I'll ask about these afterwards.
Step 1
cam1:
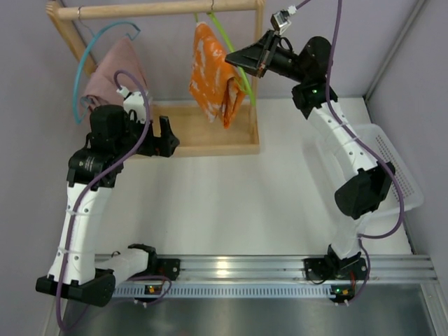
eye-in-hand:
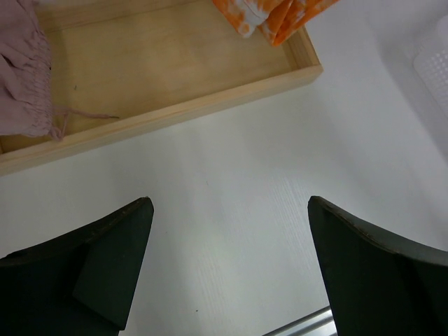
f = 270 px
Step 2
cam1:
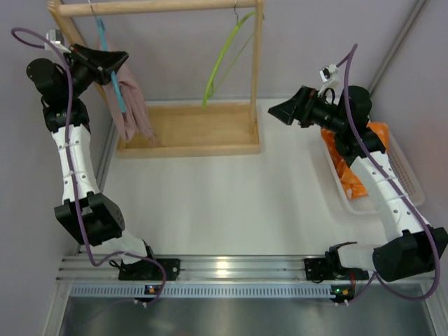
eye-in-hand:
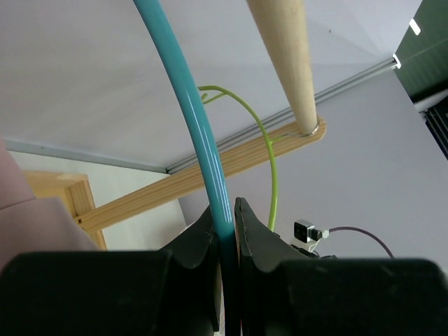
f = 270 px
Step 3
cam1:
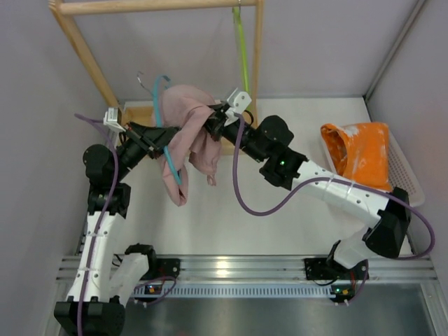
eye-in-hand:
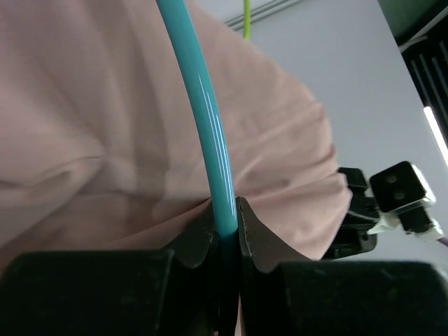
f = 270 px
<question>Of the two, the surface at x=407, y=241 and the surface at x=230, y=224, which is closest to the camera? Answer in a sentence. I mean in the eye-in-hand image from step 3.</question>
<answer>The surface at x=230, y=224 is closer.</answer>
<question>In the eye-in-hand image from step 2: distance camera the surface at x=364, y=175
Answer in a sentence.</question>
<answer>I'd estimate 0.943 meters.</answer>
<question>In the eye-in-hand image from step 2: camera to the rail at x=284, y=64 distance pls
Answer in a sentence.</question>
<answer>I'd say 0.181 meters.</answer>
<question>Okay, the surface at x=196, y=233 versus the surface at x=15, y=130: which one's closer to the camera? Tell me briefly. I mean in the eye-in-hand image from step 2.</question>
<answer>The surface at x=196, y=233, by the look of it.</answer>
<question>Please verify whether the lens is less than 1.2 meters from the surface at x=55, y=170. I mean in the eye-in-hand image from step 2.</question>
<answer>yes</answer>
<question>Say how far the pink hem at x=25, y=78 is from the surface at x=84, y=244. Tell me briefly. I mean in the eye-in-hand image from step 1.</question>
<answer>Close to 0.326 meters.</answer>
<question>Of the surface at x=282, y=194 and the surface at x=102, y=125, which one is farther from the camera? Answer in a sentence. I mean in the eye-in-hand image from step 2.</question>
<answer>My answer is the surface at x=282, y=194.</answer>
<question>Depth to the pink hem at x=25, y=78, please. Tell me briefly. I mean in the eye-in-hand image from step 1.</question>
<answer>Around 0.315 meters.</answer>
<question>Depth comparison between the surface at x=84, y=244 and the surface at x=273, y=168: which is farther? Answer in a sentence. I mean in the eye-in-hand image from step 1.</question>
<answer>The more distant is the surface at x=273, y=168.</answer>
